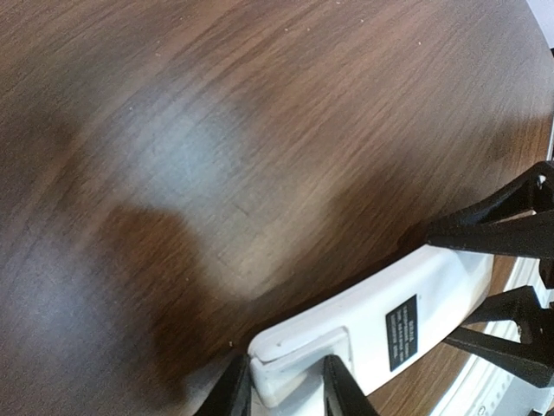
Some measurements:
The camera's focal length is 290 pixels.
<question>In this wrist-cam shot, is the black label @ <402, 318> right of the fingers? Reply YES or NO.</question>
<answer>YES</answer>
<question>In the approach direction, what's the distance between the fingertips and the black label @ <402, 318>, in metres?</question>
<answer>Still 0.016 m.</answer>
